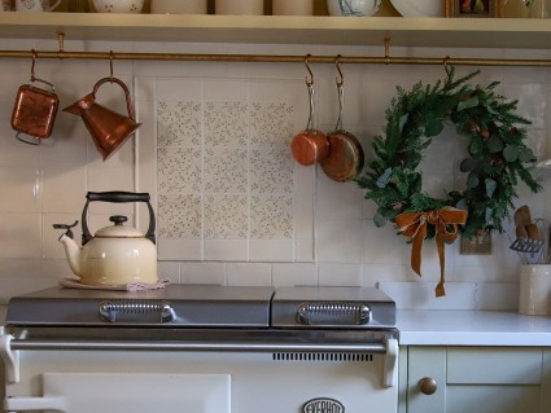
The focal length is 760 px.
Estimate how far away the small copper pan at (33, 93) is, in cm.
223.6
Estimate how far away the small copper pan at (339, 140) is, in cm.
224.8
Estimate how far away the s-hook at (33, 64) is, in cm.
225.0
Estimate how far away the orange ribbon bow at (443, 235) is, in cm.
214.8
